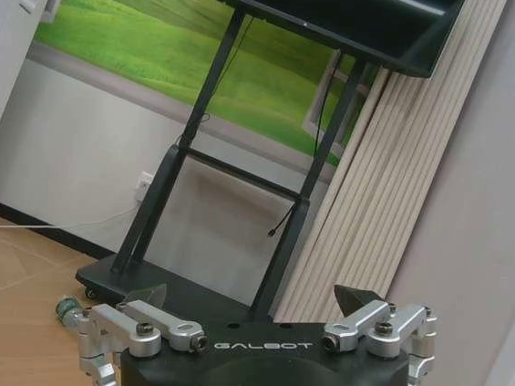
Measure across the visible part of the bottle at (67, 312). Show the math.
Real span ≈ 7.2 cm
Edge pixels: (62, 323), (75, 298)
Span in pixels = √((75 - 62)² + (323 - 298)²) = 28 px
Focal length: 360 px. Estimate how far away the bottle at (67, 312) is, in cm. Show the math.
Distance = focal length × real span / span in pixels = 360 × 7.2 / 28 = 92.6 cm
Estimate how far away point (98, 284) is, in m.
1.11
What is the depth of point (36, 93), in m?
1.55
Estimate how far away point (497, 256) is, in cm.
98.5
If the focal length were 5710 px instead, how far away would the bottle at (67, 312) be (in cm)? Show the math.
Distance = focal length × real span / span in pixels = 5710 × 7.2 / 28 = 1468.3 cm
